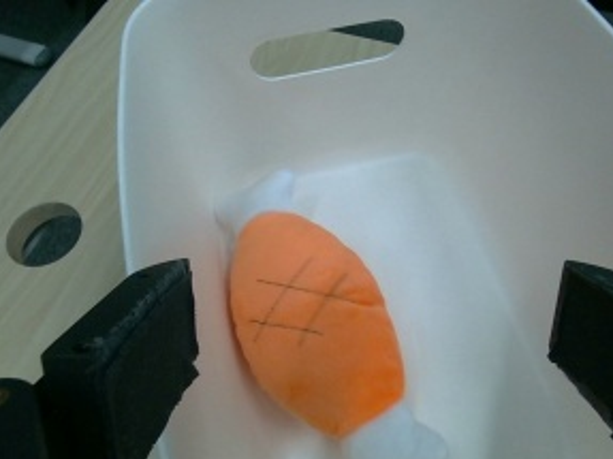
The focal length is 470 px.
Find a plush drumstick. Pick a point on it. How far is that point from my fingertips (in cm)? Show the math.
Where the fingertips would meet: pixel (372, 287), depth ≈ 11.4 cm
Plush drumstick: pixel (315, 334), depth ≈ 21.3 cm
Ahead = object depth - fingertip depth = 21.3 - 11.4 = 9.9 cm
Right of the fingertips ≈ -1.8 cm
Down from the fingertips ≈ 2.8 cm
Straight-line distance = √(ahead² + right² + down²) = √(9.9² + (-1.8)² + 2.8²) = 10.4 cm
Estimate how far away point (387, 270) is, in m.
0.29
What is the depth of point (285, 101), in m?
0.27
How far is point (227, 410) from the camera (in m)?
0.21
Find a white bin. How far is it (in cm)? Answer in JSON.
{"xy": [498, 154], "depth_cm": 27.8}
